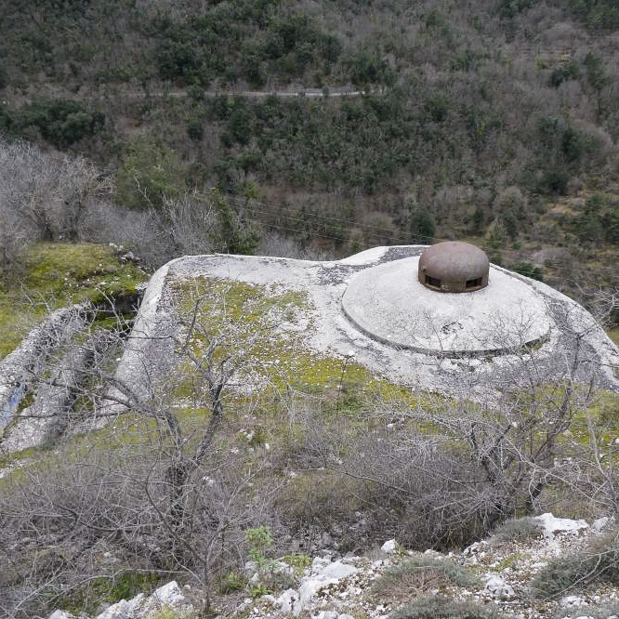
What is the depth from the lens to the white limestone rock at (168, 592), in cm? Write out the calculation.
Edge pixels: (152, 596), (184, 596)
True span across the view ≈ 32.9 cm
Apparent span = 184 - 152 = 32 px
Focal length ≈ 580 px
Depth = focal length × true span / apparent span = 580 × 32.9 / 32 = 596.3 cm
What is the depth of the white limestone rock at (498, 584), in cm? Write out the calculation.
Edge pixels: (486, 575), (512, 597)
True span across the view ≈ 31.4 cm
Apparent span = √((512 - 486)² + (597 - 575)²) = 34 px
Depth = focal length × true span / apparent span = 580 × 31.4 / 34 = 535.6 cm
